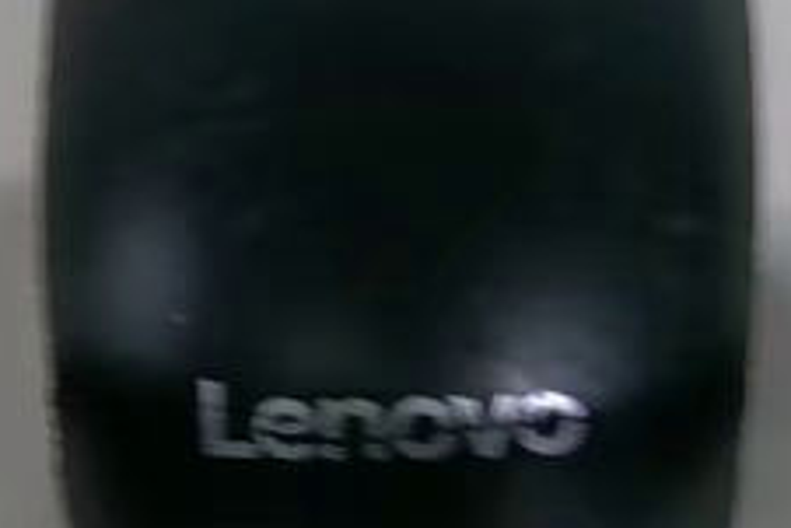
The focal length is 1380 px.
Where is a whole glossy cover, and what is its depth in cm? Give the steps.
Pixel: (400, 176)
Opposite edges: (43, 174), (754, 174)
Size in pixels = 754 − 43 = 711 px
Real size ≈ 5.3 cm
Distance = focal length × real size / size in pixels = 1380 × 5.3 / 711 = 10.3 cm
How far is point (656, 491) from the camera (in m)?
0.094
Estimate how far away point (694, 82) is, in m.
0.101
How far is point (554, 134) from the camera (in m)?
0.098
